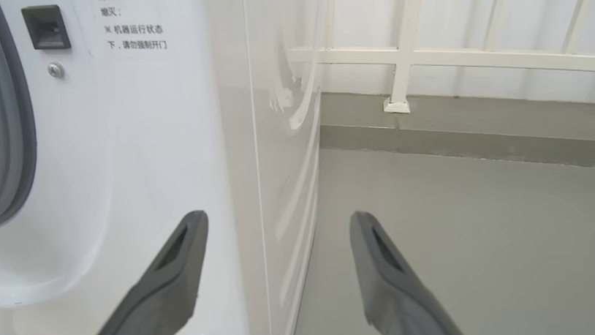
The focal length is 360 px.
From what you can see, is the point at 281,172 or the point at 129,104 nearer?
the point at 129,104

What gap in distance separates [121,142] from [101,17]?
0.202ft

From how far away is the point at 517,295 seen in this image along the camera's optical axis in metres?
0.579

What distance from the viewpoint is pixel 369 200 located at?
30.33 inches

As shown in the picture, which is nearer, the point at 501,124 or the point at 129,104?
the point at 129,104

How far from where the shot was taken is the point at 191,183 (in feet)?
0.599

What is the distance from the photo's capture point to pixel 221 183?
0.180 m

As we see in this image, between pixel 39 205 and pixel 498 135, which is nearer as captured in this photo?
pixel 39 205

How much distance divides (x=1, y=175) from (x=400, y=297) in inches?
10.78

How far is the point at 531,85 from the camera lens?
3.414ft

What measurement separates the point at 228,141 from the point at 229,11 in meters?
0.059

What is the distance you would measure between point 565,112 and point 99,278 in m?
1.152

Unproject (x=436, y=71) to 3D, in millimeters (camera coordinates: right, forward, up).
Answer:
(392, 1047, 273)

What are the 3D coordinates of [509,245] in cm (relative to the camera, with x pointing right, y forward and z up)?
(37.5, 66.8, -13.8)

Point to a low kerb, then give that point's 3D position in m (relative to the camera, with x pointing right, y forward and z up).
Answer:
[495, 121], at (0.506, 0.963, 0.120)

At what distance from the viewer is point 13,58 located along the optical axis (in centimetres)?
18.2

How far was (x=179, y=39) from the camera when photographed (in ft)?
0.465

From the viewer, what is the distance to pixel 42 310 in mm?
290
